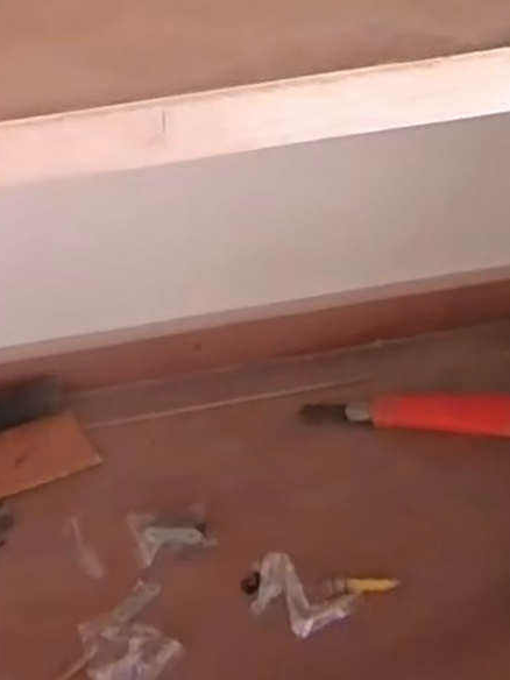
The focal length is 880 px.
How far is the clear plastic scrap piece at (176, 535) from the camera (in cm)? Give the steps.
Opposite edges: (134, 542), (204, 518)
Real size ≈ 5.0 cm
Size in pixels = √((204 − 134)² + (542 − 518)²) = 74 px
Distance from the camera = focal length × real size ÷ size in pixels = 880 × 5.0 ÷ 74 = 59.5 cm
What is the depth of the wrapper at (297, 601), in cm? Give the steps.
Opposite edges: (259, 562), (349, 615)
Real size ≈ 6.4 cm
Size in pixels = √((349 − 259)² + (615 − 562)²) = 104 px
Distance from the camera = focal length × real size ÷ size in pixels = 880 × 6.4 ÷ 104 = 54.2 cm
